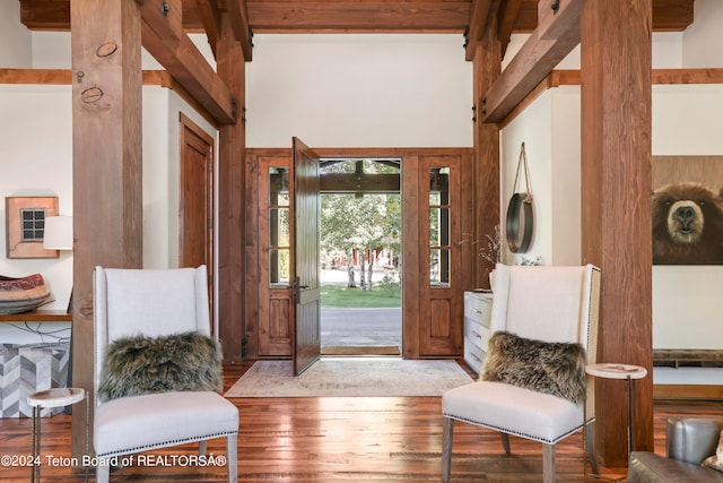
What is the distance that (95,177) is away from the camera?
2773 millimetres

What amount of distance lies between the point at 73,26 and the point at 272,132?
10.1 ft

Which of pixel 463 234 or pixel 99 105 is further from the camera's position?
pixel 463 234

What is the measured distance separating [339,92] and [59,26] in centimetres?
305

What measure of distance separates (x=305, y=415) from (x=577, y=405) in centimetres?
193

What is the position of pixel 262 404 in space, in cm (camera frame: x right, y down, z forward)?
(-76, 124, 399)

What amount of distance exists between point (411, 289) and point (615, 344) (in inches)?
122

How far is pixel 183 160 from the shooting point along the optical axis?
4.50 metres

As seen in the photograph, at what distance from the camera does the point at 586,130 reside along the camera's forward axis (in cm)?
298

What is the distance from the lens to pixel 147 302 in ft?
8.55

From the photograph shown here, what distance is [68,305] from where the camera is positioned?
13.5 feet

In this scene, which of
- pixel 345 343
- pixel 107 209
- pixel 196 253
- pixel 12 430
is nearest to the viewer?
pixel 107 209

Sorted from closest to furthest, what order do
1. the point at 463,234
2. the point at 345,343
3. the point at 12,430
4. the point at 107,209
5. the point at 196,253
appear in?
the point at 107,209, the point at 12,430, the point at 196,253, the point at 463,234, the point at 345,343

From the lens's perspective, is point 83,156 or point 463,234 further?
point 463,234

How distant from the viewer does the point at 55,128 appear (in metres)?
4.20

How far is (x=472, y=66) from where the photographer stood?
5801 mm

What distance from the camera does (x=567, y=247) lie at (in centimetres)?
418

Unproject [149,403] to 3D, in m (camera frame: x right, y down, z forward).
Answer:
(-0.95, 0.72, 2.33)

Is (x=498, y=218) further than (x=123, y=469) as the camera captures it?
Yes

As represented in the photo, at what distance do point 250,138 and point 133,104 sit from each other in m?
2.89

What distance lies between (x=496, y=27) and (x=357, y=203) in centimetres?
912

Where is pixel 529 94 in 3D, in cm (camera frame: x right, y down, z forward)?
(148, -129, 459)

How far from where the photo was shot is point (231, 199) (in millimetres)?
5613
